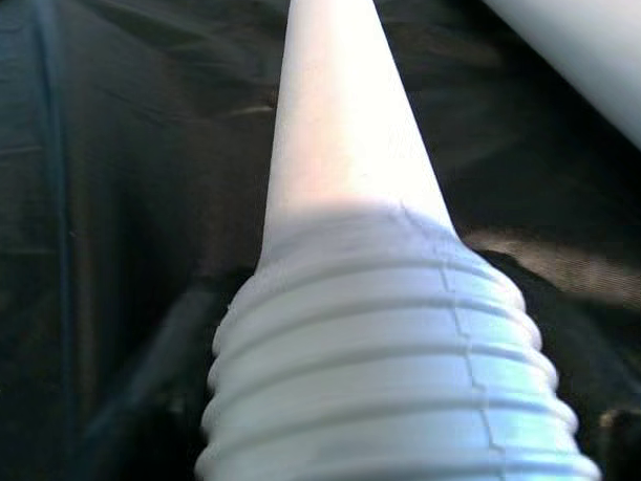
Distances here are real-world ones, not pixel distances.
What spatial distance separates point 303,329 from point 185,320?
0.020 metres

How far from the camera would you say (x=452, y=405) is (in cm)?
5.7

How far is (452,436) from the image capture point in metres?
0.055

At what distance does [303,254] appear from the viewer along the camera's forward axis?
0.216 ft

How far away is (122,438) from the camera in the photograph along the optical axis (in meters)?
0.061

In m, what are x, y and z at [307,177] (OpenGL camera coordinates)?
(-0.002, 0.012, -0.083)

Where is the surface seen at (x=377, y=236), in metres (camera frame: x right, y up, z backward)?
(0.009, 0.001, -0.067)

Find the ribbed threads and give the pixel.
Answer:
(396,378)

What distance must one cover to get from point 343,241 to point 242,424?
0.102 ft

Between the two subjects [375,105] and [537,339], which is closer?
[537,339]

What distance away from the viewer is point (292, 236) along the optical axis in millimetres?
75

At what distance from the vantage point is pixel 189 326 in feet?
0.222

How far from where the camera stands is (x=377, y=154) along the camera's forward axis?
8.5cm

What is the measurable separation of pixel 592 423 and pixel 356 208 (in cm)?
4.8

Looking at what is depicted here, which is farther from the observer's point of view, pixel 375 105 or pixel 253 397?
pixel 375 105

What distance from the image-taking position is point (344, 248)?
6.5 cm
